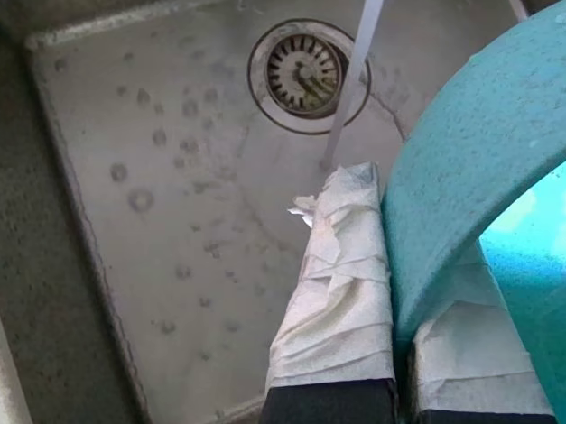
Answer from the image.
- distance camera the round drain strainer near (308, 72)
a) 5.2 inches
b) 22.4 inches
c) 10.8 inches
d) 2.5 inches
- b
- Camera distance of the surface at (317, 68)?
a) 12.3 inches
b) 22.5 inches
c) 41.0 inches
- b
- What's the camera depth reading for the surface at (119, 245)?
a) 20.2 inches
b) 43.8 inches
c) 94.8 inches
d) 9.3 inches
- a
